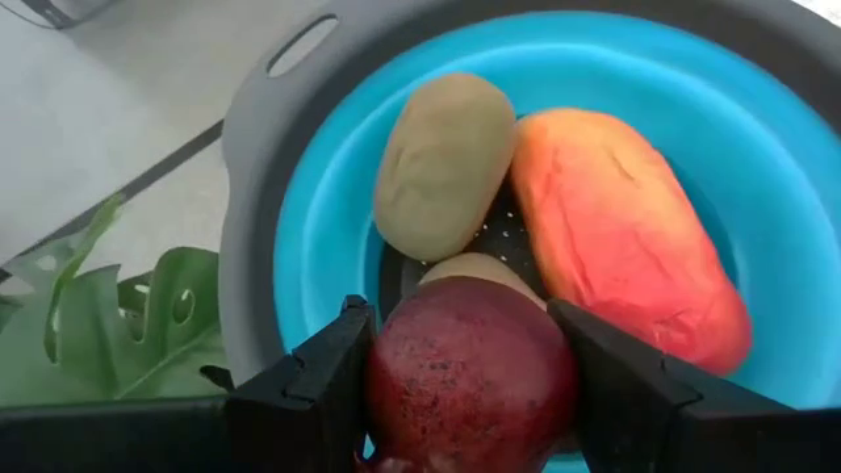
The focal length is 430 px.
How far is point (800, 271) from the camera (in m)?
0.13
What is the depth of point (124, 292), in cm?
16.2
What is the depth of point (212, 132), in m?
1.62
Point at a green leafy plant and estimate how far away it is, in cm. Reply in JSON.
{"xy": [105, 315], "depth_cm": 15.1}
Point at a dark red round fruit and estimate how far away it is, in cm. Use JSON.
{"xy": [465, 388], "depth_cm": 7.3}
